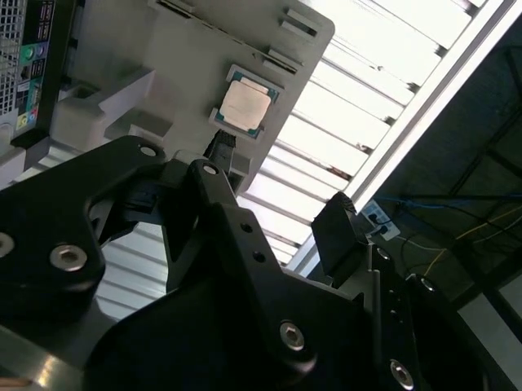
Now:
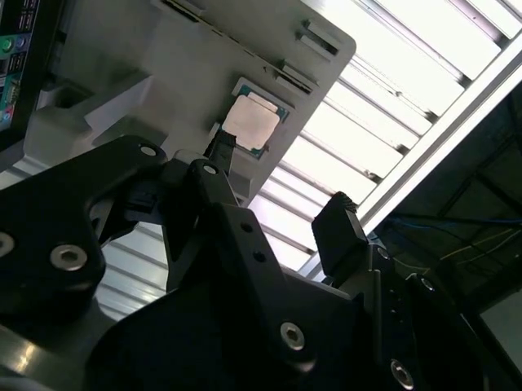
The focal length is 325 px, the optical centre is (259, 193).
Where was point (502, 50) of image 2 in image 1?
[472, 17]
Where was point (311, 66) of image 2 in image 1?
[296, 49]
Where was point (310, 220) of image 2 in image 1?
[309, 195]
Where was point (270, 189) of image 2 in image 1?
[269, 167]
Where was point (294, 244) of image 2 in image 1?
[296, 218]
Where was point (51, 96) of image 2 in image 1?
[69, 94]
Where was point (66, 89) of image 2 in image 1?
[80, 88]
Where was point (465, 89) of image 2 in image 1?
[441, 58]
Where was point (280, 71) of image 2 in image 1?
[267, 55]
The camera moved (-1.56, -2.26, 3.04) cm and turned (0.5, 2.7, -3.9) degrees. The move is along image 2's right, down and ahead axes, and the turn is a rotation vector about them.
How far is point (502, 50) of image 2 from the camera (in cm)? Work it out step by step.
Same point in image 1: (472, 17)
Lens distortion: small
With the camera's turn undone = (472, 17) rotated by (-0.5, -2.7, 3.9) degrees = (461, 40)
Parallax in x = 461 − 502 = -41 px
Pixels from centre = 461 − 259 = 202 px
Depth = (focal length × move right − pixels from centre × move ahead) / parallax = (325 × (-1.56) − 202 × 3.04) / (-41) = (-507 − 614.08) / (-41) = -1121.08 / (-41) = 27.3 cm
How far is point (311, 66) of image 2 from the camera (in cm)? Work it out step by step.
Same point in image 1: (296, 49)
Lens distortion: small
With the camera's turn undone = (296, 49) rotated by (-0.5, -2.7, 3.9) degrees = (290, 55)
Parallax in x = 290 − 311 = -21 px
Pixels from centre = 290 − 259 = 31 px
Depth = (focal length × move right − pixels from centre × move ahead) / parallax = (325 × (-1.56) − 31 × 3.04) / (-21) = (-507 − 94.24) / (-21) = -601.24 / (-21) = 28.6 cm
